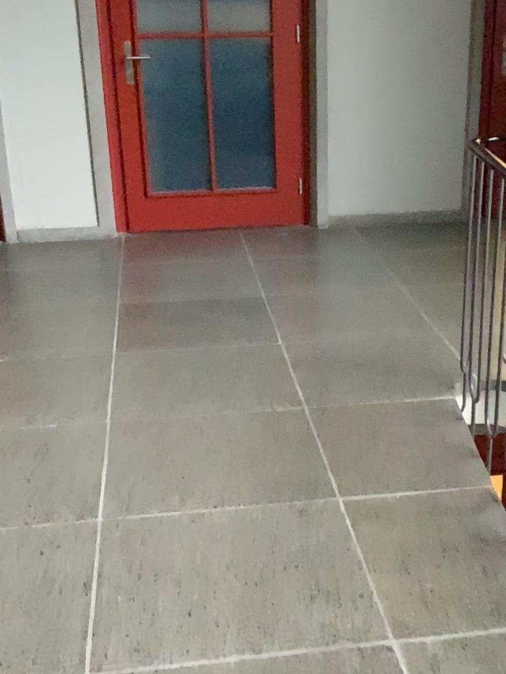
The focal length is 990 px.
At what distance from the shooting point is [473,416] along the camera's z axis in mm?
3180

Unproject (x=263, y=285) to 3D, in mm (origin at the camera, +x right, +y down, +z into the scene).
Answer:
(55, -253, 4913)

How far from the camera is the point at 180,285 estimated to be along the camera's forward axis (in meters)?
4.93

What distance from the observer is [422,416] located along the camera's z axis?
3.40 metres

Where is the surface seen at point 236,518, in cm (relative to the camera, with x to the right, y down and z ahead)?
(-5, 51, 279)

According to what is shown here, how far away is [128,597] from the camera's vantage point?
245 centimetres

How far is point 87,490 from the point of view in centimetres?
296

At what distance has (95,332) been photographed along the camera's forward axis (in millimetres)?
4290

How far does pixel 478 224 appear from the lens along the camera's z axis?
3.13 metres

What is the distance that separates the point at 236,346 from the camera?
4.09m

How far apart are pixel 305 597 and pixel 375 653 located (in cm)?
27

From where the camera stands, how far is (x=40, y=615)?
238 cm

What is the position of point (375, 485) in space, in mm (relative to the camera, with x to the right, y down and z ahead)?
(367, 447, 2939)
